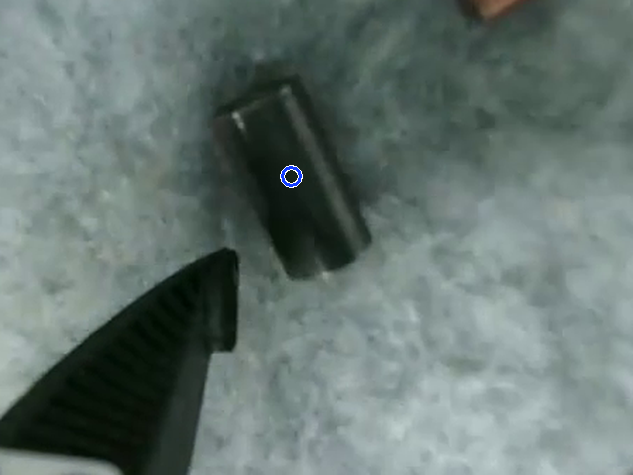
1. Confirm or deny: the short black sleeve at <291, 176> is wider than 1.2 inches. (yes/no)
no
